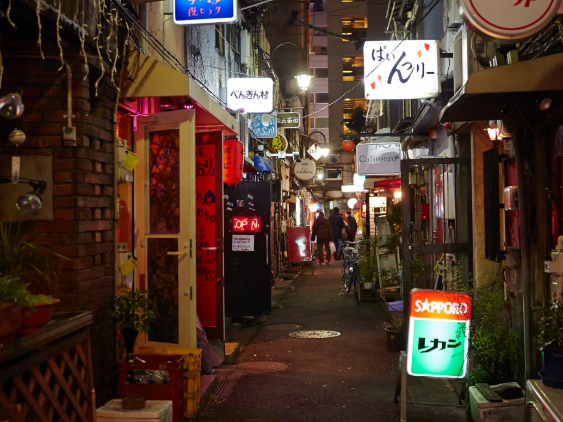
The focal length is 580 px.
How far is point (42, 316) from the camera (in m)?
3.71
